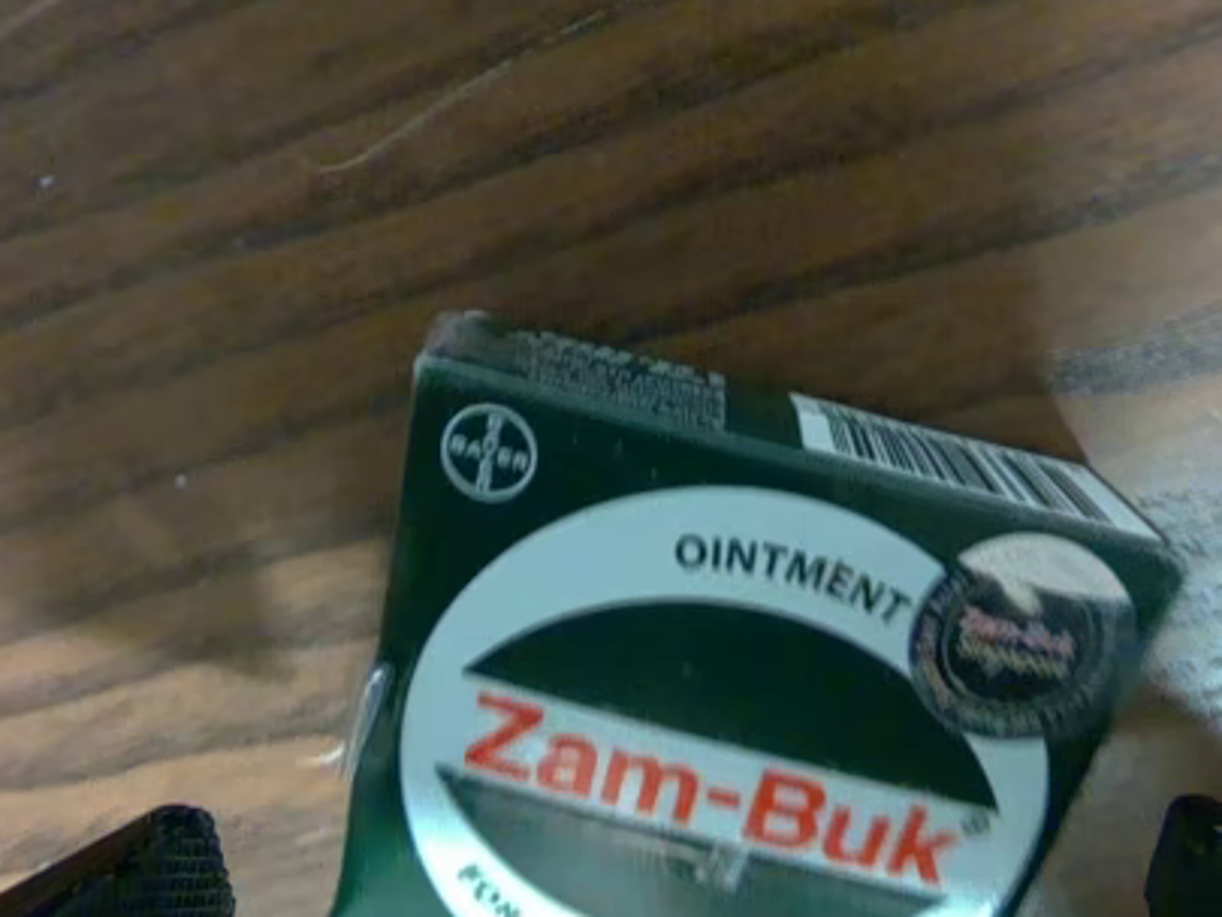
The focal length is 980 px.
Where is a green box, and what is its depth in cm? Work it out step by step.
Pixel: (773, 610)
Endpoints: (385, 638), (1081, 776)
Size in the image = √((1081 - 385)² + (776 - 638)²) = 710 px
Real size ≈ 6.0 cm
Distance from the camera = focal length · real size / size in the image = 980 · 6.0 / 710 = 8.3 cm
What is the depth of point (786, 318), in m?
0.097
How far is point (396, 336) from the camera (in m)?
0.101
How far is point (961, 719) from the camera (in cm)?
8.1
